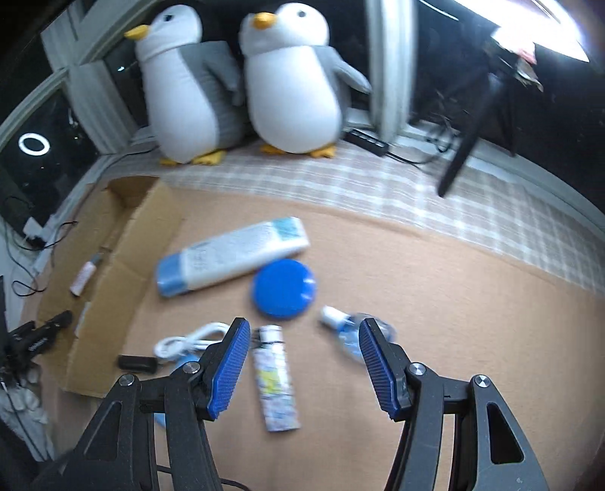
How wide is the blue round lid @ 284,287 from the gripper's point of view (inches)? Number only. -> 2.1
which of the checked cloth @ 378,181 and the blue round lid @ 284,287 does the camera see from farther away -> checked cloth
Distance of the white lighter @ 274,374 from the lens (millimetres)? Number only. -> 154
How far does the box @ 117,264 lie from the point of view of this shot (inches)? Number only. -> 6.8
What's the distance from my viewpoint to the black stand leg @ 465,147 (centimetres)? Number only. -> 17.8
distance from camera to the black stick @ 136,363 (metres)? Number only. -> 0.164
